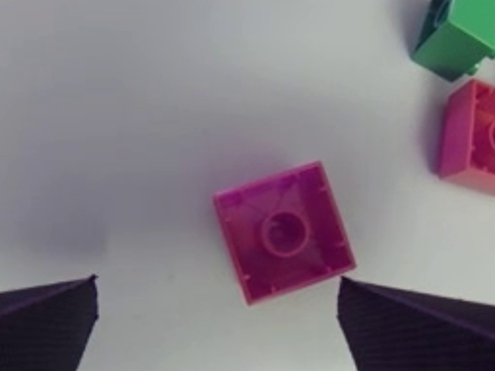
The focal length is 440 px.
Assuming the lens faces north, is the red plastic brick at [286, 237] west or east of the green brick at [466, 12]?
west
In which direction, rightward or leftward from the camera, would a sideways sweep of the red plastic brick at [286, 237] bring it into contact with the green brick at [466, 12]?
rightward
